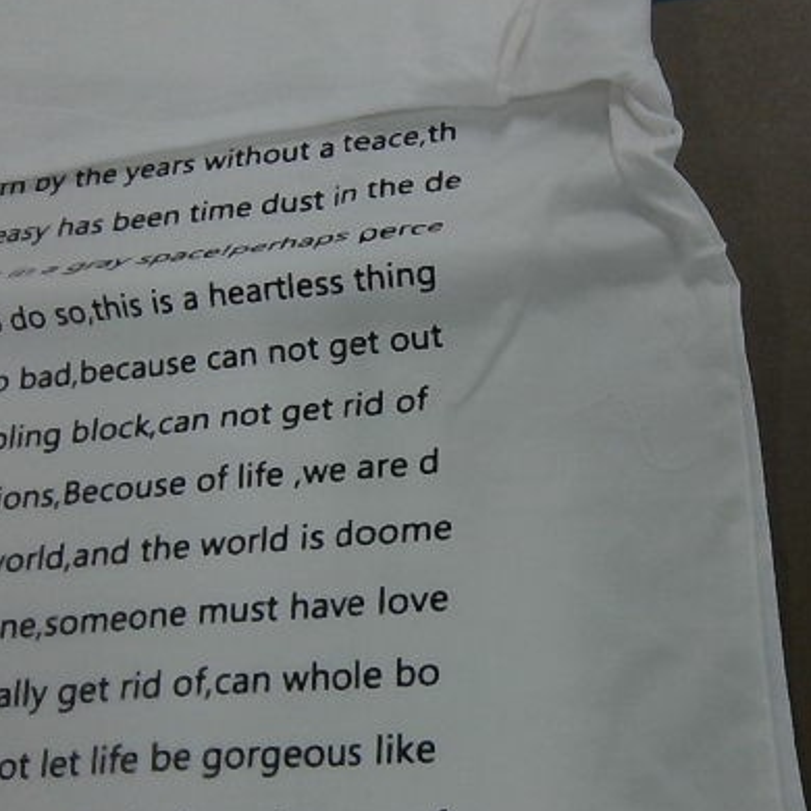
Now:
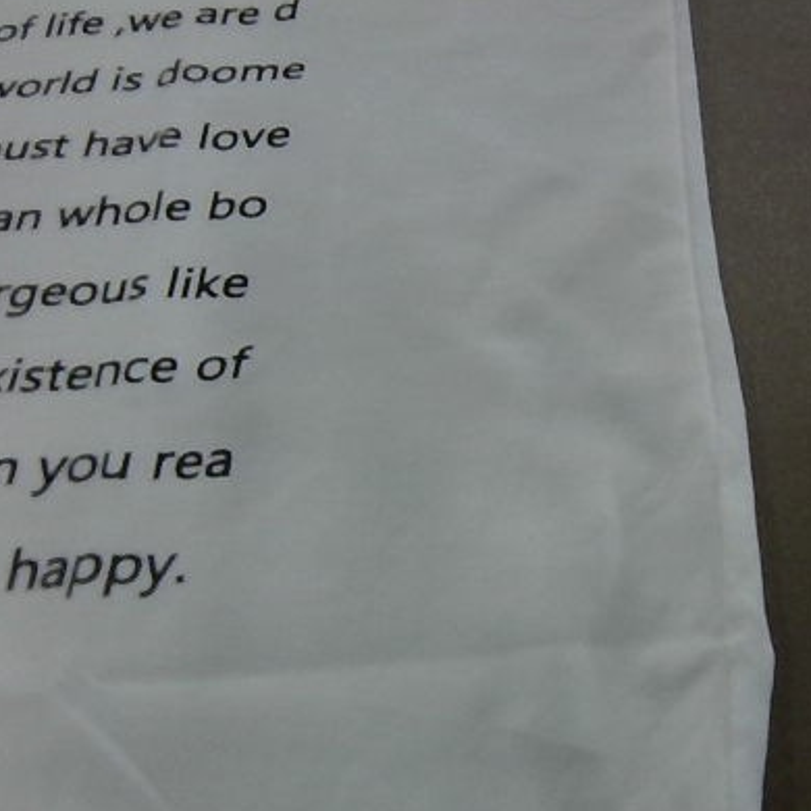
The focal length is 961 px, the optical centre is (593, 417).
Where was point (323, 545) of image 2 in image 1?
out of view
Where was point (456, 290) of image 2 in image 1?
[591, 761]
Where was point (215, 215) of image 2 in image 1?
[401, 682]
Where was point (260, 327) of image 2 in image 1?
[448, 792]
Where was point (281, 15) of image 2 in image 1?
[425, 467]
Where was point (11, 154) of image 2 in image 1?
[235, 616]
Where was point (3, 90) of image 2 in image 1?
[216, 547]
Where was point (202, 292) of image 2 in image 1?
[401, 757]
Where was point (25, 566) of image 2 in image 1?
out of view
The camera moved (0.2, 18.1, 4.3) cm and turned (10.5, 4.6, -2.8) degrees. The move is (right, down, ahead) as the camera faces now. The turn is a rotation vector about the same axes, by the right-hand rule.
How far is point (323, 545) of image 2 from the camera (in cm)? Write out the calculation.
Same point in image 1: out of view, so can't triangulate
Estimated depth ≈ 19.1 cm
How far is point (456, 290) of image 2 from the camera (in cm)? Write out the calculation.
Same point in image 1: (591, 761)
Lens distortion: small
Corrected for the turn = (591, 761) rotated by (-10.5, -4.6, 2.8) degrees = (487, 976)
Parallax in y = 976 - 290 = 686 px
Pixels from centre = 976 - 417 = 559 px
Depth = (focal length · move down - pixels from centre · move ahead) / parallax = (961 · 18.1 - 559 · 4.3) / 686 = (17394.1 - 2403.7) / 686 = 14990.4 / 686 = 21.9 cm
